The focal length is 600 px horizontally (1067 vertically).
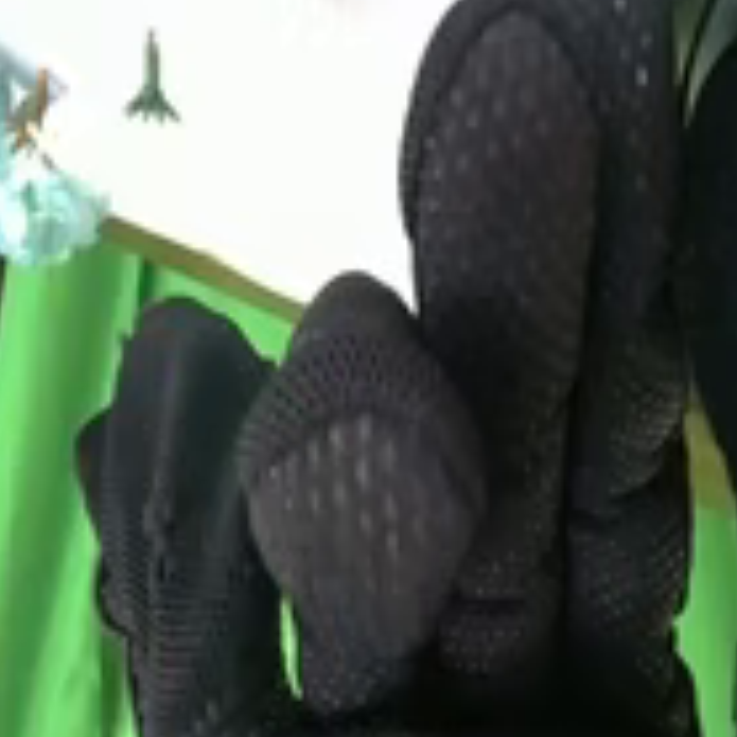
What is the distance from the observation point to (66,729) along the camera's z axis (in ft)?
3.847

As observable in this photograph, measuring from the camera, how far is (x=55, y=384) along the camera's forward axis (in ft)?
3.996

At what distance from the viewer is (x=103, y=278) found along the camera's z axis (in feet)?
4.075

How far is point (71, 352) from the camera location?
122.7cm

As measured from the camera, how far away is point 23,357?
1208 mm

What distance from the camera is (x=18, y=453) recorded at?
1.199 meters

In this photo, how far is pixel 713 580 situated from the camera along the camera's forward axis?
103.2cm

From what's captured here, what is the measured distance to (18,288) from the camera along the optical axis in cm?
121.7

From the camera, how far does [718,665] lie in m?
1.021
